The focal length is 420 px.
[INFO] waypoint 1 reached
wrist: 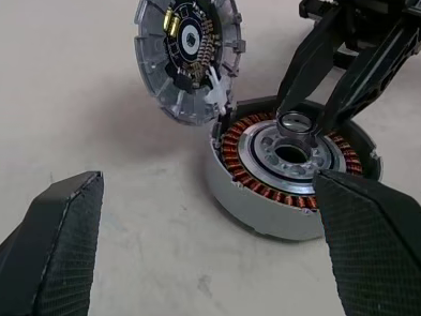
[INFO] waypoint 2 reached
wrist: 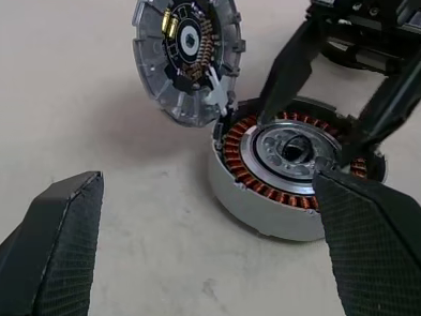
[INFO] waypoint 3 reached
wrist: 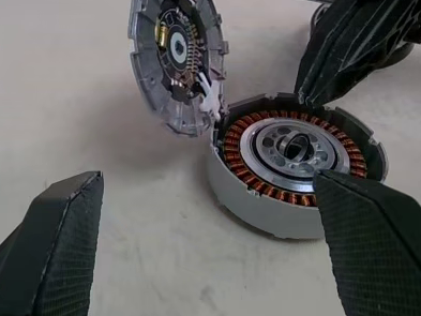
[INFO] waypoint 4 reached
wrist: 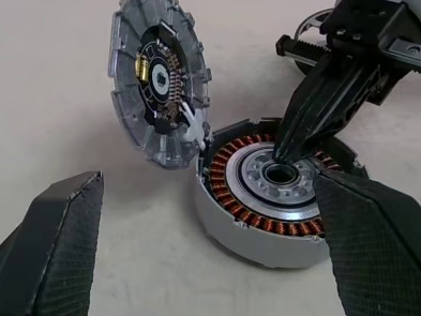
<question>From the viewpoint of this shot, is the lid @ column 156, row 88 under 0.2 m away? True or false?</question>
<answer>true</answer>
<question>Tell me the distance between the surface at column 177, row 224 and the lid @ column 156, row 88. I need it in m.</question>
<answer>0.067</answer>
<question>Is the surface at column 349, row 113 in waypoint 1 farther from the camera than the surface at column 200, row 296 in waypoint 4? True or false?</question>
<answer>true</answer>
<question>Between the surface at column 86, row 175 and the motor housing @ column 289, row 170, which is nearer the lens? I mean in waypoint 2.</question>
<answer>surface at column 86, row 175</answer>
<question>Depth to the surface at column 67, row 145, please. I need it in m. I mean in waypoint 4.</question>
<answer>0.226</answer>
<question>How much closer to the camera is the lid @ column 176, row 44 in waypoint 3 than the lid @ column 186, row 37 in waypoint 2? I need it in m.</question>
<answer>0.034</answer>
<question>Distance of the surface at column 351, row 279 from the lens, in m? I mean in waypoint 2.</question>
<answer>0.088</answer>
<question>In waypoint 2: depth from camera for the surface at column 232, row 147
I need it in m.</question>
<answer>0.215</answer>
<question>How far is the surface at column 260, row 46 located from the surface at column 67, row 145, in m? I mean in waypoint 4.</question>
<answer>0.176</answer>
